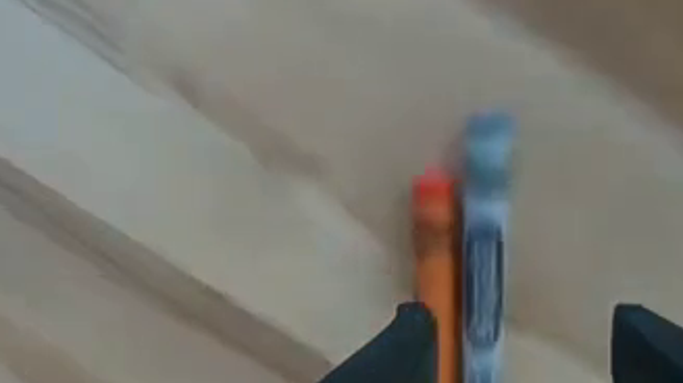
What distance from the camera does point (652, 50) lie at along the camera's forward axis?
114 millimetres

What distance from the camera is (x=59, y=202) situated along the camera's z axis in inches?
6.85

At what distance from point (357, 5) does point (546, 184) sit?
0.050 meters

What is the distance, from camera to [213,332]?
173 mm

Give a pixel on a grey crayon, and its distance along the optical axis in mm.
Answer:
[484, 288], 137 mm

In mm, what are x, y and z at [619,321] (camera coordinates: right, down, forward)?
(42, 20, 95)

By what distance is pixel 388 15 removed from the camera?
129mm

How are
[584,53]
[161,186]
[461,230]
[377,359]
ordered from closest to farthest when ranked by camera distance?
[377,359] → [584,53] → [461,230] → [161,186]

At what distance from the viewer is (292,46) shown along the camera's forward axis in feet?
0.454

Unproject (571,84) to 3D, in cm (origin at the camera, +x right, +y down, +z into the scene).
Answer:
(4.3, -2.0, 12.1)

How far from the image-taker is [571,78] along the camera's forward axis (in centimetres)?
12.1

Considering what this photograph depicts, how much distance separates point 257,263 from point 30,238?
60 mm

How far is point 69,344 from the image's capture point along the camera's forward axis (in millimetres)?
191

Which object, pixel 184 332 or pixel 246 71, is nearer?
pixel 246 71

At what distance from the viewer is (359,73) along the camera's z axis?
0.444 ft

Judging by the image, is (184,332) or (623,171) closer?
(623,171)

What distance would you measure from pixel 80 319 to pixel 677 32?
15.7 centimetres

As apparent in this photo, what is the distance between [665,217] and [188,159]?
0.334 ft
